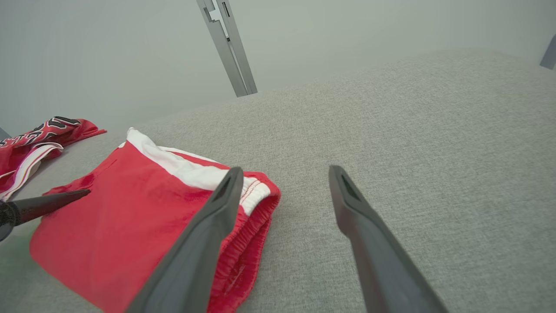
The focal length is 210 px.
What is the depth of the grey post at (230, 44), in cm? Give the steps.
Real span ~ 7.4 cm
Edge pixels: (217, 50), (240, 40)
Span in pixels = sqrt((240 - 217)**2 + (50 - 40)**2) = 25 px
Depth = focal length * real span / span in pixels = 210 * 7.4 / 25 = 62.2 cm
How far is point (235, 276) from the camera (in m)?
0.150
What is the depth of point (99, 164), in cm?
33.3
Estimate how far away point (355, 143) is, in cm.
23.2
